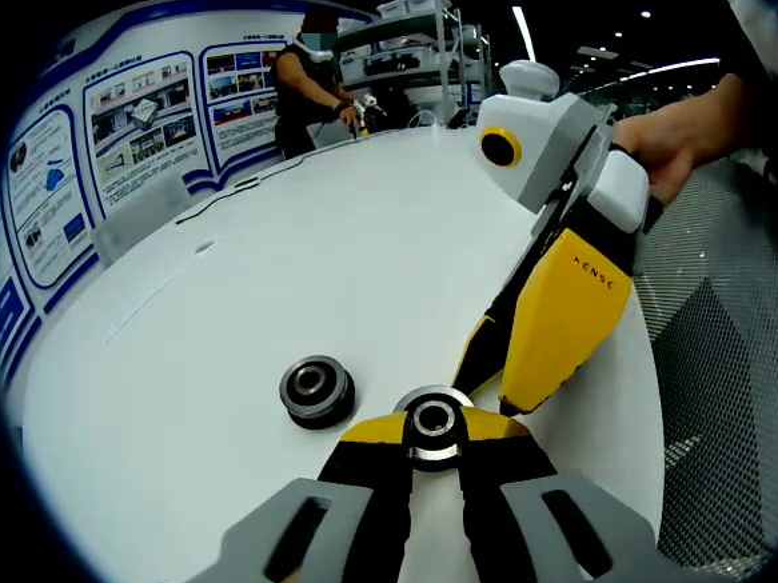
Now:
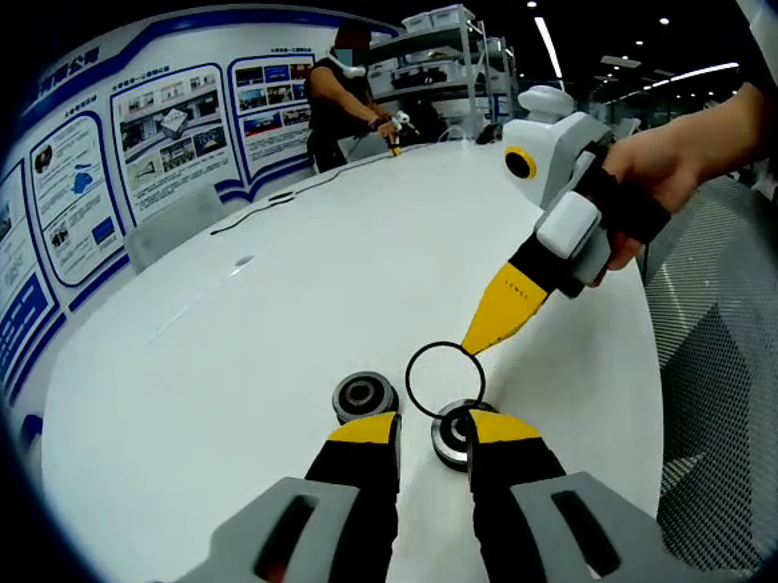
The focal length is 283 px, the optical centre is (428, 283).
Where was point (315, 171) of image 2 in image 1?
[283, 158]
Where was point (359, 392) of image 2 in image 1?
[308, 380]
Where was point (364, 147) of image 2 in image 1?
[331, 132]
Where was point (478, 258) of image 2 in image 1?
[446, 236]
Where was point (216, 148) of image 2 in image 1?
[186, 138]
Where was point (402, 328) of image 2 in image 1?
[362, 311]
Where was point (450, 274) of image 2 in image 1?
[415, 252]
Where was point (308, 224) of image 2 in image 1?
[271, 209]
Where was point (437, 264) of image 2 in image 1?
[401, 243]
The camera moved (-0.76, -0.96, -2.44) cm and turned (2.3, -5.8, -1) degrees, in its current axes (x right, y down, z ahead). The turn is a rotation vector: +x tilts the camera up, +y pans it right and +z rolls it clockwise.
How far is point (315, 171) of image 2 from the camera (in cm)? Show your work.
Match in image 1: (283, 158)
Lens distortion: too large to triangulate
Depth by eye ≈ 249.6 cm
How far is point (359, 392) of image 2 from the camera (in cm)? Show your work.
Match in image 1: (308, 380)
Lens distortion: too large to triangulate
Depth by eye ≈ 17.3 cm
